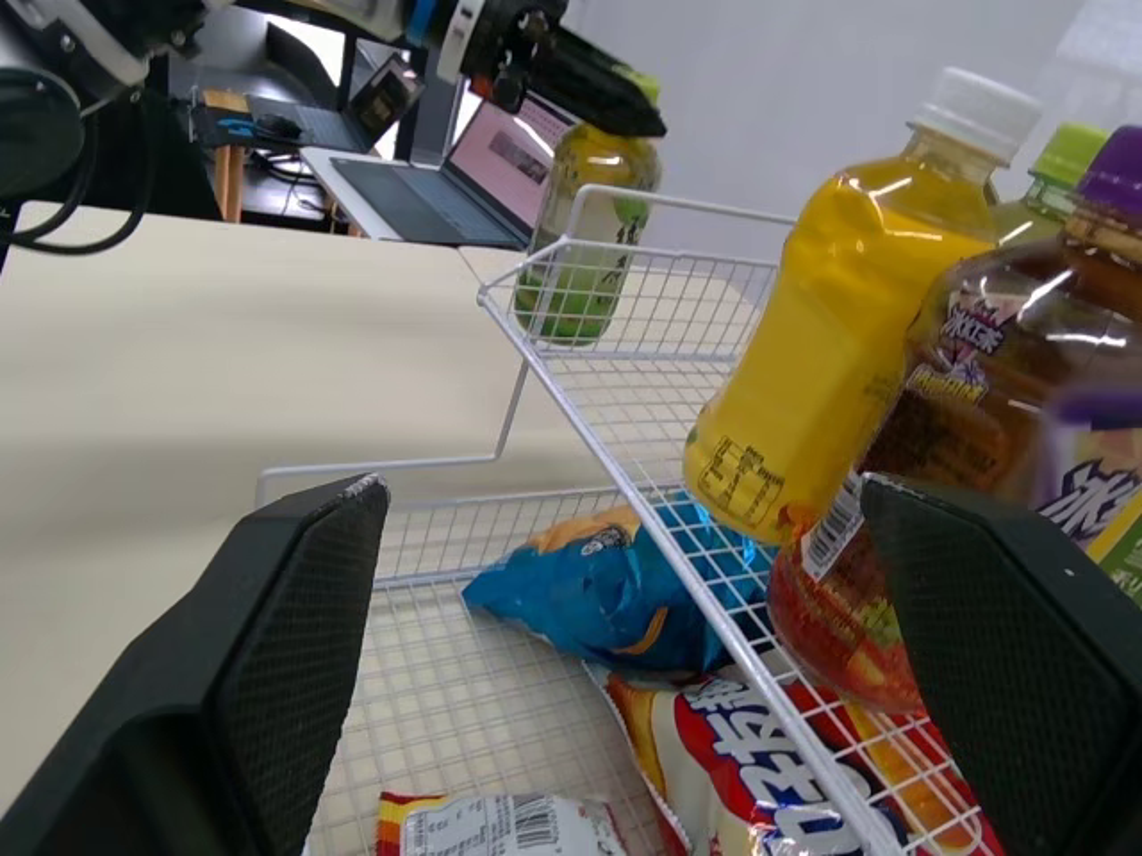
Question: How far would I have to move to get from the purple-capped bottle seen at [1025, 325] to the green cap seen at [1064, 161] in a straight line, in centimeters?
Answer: I get 11.3 centimeters.

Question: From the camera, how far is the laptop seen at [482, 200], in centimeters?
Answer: Its depth is about 124.1 centimeters.

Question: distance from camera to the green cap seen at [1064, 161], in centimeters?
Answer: Close to 22.0 centimeters.

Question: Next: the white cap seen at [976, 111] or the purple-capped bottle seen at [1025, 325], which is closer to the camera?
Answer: The purple-capped bottle is closer.

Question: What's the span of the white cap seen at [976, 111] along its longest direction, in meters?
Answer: I'd say 0.027 meters.

